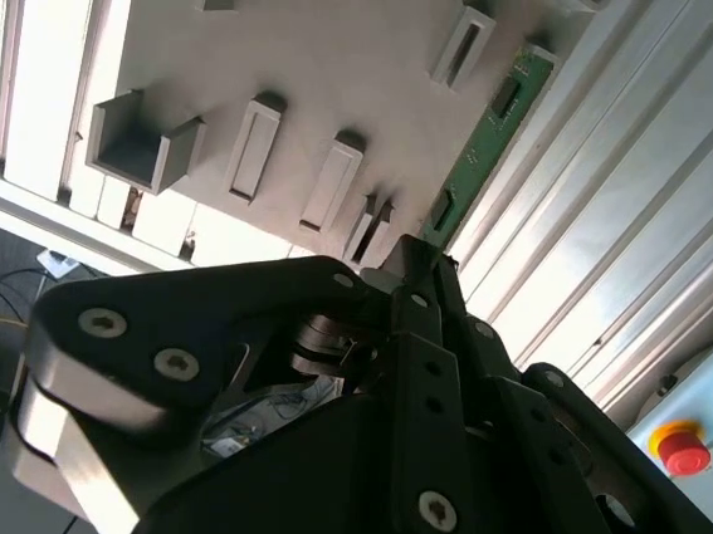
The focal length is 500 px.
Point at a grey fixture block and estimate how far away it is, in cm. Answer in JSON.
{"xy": [133, 153], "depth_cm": 26.4}
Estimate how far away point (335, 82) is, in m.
0.259
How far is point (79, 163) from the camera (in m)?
0.300
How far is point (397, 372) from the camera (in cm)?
9.0
